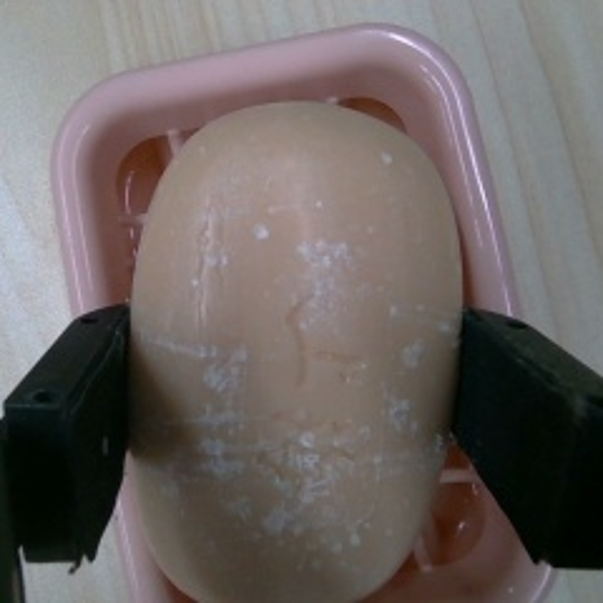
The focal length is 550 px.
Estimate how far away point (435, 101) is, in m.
0.11
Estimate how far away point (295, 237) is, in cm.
7.3
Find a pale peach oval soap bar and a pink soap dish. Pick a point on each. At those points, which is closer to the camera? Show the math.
Pale peach oval soap bar: pixel (297, 300), depth: about 7.3 cm
Pink soap dish: pixel (373, 69), depth: about 11.1 cm
Comparison: 7.3 < 11.1
Answer: pale peach oval soap bar
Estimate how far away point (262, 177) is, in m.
0.07
